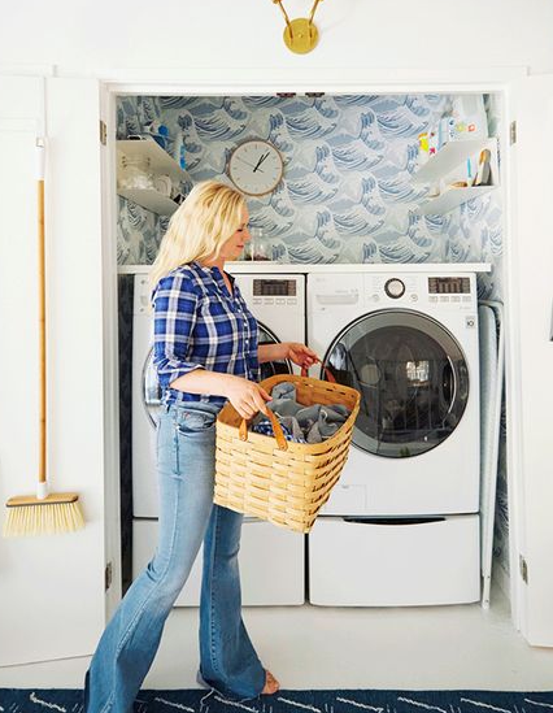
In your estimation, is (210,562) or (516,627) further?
(516,627)

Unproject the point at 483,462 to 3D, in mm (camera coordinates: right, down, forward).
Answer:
(834, 428, 2393)

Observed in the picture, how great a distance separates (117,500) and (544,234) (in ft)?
5.79

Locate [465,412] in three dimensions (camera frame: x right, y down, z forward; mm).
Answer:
(728, 215, 2288)

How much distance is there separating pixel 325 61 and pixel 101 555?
6.07ft

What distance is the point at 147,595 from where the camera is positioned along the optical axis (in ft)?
5.19

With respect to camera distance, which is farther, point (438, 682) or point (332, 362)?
point (332, 362)

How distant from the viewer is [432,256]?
3.33 m

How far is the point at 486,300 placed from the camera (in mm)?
2495

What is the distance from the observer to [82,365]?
2011 mm

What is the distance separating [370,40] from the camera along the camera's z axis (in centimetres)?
202

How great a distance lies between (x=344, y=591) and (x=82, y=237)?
64.3 inches

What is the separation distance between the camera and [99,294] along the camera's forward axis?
201 centimetres

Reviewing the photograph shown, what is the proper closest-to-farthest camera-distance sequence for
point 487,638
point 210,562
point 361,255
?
1. point 210,562
2. point 487,638
3. point 361,255

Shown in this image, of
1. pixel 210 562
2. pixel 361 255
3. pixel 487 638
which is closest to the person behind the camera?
pixel 210 562

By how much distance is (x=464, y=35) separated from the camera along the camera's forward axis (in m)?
2.02

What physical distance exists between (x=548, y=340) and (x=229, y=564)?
4.18 ft

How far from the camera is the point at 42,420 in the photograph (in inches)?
77.3

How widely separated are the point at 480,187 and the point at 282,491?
5.23 feet

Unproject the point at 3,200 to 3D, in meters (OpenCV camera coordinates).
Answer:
(-0.90, -0.51, 1.96)

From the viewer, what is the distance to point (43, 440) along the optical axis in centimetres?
196

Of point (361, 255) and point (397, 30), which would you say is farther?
point (361, 255)

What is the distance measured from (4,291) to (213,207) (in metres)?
0.86
